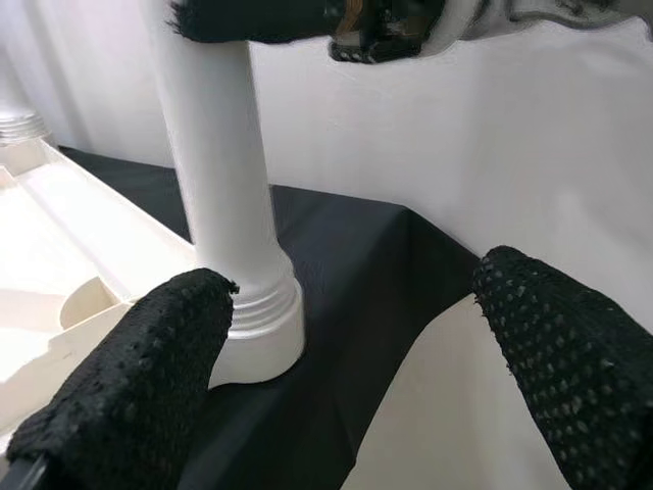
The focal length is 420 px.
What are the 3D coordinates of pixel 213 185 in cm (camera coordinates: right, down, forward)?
(-4.8, -2.4, 17.2)

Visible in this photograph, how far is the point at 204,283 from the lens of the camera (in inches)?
3.46

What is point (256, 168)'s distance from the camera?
0.592 ft

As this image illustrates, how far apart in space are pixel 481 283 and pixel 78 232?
324 millimetres

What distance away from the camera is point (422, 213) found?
1.274 feet

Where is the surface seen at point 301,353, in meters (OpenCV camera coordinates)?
(-0.016, 0.059, 0.225)

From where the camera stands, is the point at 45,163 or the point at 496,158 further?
the point at 45,163

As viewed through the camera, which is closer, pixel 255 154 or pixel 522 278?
pixel 522 278

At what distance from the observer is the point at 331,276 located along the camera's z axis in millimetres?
302

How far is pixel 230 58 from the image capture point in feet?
0.496

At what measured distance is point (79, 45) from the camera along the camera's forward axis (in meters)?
0.575

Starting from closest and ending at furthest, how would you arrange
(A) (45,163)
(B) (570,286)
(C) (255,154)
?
(B) (570,286) < (C) (255,154) < (A) (45,163)

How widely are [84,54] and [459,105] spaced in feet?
1.725

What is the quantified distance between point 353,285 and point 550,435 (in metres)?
0.228

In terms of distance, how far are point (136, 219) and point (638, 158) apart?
367mm

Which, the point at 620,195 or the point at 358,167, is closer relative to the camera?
the point at 620,195

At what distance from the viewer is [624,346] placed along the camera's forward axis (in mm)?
63

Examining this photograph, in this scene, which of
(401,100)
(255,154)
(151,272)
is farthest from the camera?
(401,100)

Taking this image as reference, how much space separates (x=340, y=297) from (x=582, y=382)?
22.2cm

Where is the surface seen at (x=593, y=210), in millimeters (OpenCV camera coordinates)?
(194, -24, 310)

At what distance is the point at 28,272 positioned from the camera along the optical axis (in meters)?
0.273

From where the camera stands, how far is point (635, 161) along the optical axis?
0.933ft
